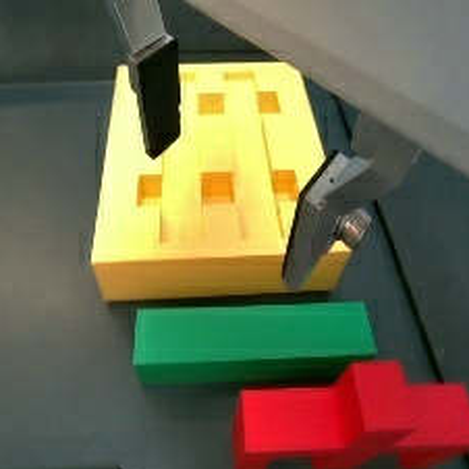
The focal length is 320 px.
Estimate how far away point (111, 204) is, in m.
0.304
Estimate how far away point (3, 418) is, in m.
0.271
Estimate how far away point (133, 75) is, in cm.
14.0
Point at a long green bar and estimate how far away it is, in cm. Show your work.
Pixel: (233, 343)
Edges: (135, 347), (371, 340)
Apparent span = sqrt((371 - 135)**2 + (347 - 340)**2) = 236 px
Real span ~ 19.6 cm
Distance from the camera = focal length * real span / apparent span = 320 * 19.6 / 236 = 26.6 cm
